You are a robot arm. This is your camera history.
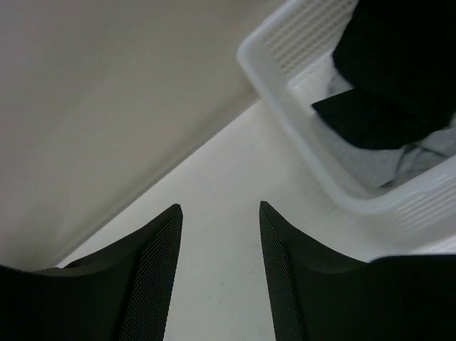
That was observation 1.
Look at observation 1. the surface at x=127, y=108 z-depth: 0.50 m
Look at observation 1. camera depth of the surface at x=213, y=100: 0.54 m
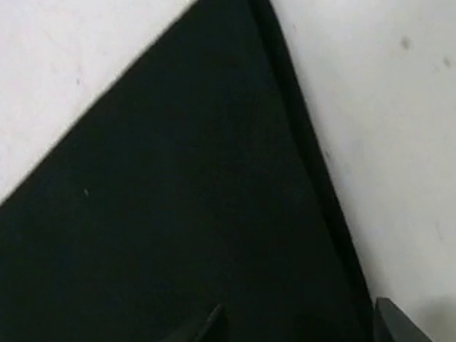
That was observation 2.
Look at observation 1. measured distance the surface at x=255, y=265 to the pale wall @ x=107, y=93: 0.36 m
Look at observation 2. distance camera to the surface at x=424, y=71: 0.16 m
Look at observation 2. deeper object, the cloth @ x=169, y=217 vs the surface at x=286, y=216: the cloth @ x=169, y=217
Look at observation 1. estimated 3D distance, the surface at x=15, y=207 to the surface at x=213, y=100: 0.49 m
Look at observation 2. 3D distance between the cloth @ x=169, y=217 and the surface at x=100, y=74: 0.09 m
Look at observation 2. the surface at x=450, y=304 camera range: 0.16 m
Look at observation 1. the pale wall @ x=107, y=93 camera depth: 0.46 m
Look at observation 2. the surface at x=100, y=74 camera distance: 0.29 m
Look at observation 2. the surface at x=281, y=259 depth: 0.20 m
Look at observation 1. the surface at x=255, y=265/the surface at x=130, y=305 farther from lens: the surface at x=255, y=265
